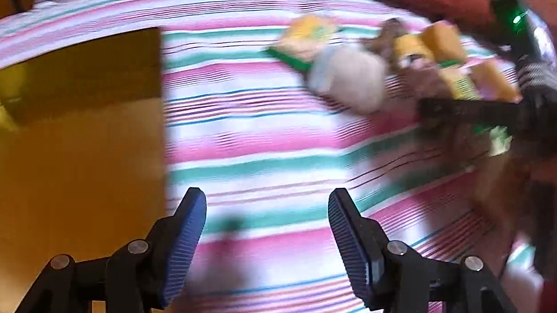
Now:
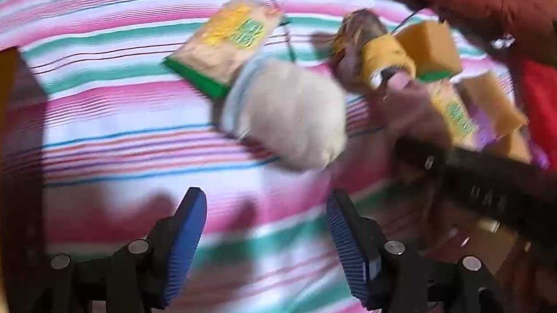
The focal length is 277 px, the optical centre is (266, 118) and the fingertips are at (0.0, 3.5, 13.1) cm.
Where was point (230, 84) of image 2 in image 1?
[311, 63]
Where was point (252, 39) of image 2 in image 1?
[321, 37]
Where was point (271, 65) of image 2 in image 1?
[338, 50]
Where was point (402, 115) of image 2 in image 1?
[423, 84]
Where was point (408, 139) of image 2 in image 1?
[427, 98]
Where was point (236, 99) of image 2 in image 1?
[317, 71]
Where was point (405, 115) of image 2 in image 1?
[425, 83]
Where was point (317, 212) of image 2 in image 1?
[372, 139]
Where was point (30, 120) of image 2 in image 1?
[164, 83]
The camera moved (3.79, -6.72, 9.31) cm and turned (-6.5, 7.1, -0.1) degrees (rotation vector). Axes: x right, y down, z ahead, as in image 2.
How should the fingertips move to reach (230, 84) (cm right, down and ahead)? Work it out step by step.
In image 1: (311, 63)
Lens distortion: small
Without the rotation = (311, 63) rotated by (6.5, -7.1, 0.1) degrees = (277, 30)
Disparity in y = 30 - 84 = -54 px
Pixels from centre = 30 - 118 = -88 px
Depth = (focal length * move down - pixels from centre * move ahead) / disparity = (277 * (-6.72) - (-88) * 9.31) / (-54) = (-1861.44 - (-819.28)) / (-54) = -1042.16 / (-54) = 19.3 cm
Right of the camera = (x - centre x) * depth / focal length = (230 - 266) * 19.3 / 277 = -2.5 cm
Down from the camera = (y - centre y) * depth / focal length = (84 - 118) * 19.3 / 277 = -2.4 cm
Offset = (right, down, depth) - fingertips = (-2.5, -2.4, 19.3) - (0.0, 3.5, 13.1) = (-2.5, -5.9, 6.2) cm
Would closing now pinch that exact spot? no
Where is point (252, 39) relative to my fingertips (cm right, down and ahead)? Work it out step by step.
In image 1: (321, 37)
Lens distortion: too large to triangulate
Estimated depth: about 20.6 cm
Right of the camera: about -1.1 cm
Down from the camera: about -6.1 cm
Offset = (right, down, depth) - fingertips = (-1.1, -6.1, 20.6) - (0.0, 3.5, 13.1) = (-1.1, -9.6, 7.5) cm
Would closing now pinch that exact spot? no
